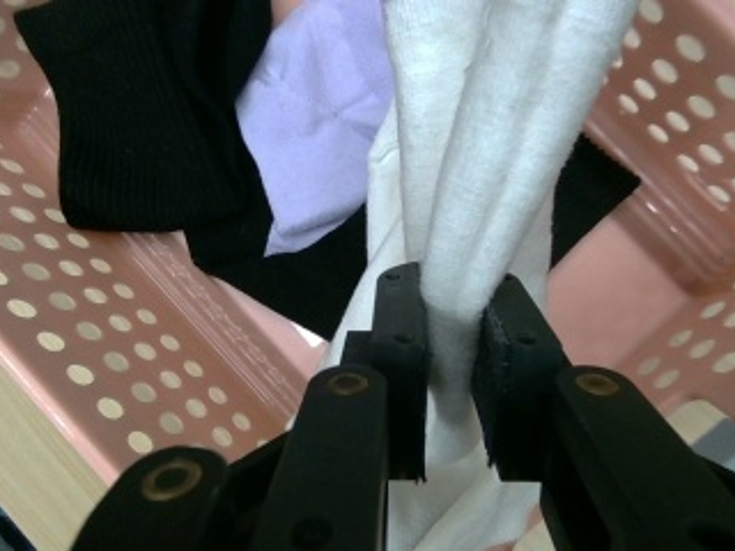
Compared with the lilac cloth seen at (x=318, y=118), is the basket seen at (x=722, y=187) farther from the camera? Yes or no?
no

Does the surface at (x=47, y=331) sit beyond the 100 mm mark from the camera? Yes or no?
yes

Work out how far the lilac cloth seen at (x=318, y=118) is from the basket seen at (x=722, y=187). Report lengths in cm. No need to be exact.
15 cm

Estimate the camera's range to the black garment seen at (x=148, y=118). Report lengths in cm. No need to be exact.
20 cm

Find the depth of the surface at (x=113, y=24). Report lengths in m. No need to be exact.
0.19 m

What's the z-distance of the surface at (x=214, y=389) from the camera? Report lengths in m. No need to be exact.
0.21 m

